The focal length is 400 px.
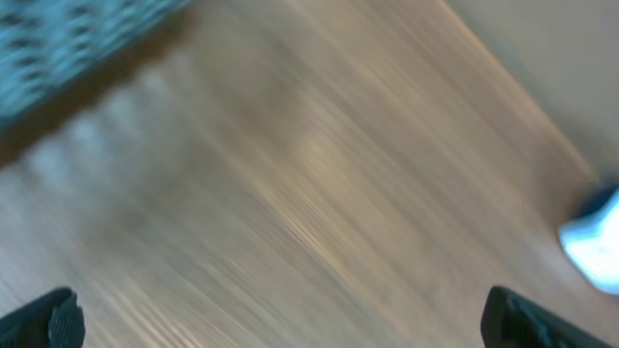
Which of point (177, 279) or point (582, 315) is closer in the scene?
point (177, 279)

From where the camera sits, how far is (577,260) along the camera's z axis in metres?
0.509

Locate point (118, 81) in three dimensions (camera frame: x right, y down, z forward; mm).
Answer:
(-165, -80, 334)

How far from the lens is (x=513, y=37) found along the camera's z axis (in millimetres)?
532

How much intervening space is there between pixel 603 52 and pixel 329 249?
1.307 feet

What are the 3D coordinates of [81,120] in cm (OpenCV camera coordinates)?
(-18.6, -4.3, 31.4)

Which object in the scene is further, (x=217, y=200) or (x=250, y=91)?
(x=250, y=91)

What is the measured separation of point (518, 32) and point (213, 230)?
17.91 inches

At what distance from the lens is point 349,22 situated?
0.456 meters

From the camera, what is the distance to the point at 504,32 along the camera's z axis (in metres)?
0.533

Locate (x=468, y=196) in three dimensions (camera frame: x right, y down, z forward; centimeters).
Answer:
(17.9, 2.5, 46.6)

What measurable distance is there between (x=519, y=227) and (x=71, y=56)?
0.489 meters

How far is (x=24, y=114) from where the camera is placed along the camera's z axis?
29.5 cm

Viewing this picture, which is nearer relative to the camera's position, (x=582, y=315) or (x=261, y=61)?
(x=261, y=61)

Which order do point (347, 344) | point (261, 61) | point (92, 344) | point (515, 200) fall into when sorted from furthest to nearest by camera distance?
1. point (515, 200)
2. point (261, 61)
3. point (347, 344)
4. point (92, 344)

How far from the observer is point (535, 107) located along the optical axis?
0.553 metres

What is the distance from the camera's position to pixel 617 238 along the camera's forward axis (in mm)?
464

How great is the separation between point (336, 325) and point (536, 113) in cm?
39.9

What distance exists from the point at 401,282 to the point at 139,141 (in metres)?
0.279

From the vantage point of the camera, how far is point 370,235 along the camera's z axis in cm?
40.1

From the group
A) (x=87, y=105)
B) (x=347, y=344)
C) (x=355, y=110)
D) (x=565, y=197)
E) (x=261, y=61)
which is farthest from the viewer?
(x=565, y=197)

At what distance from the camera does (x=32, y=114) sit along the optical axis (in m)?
0.300

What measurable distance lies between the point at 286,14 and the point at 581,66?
369 millimetres
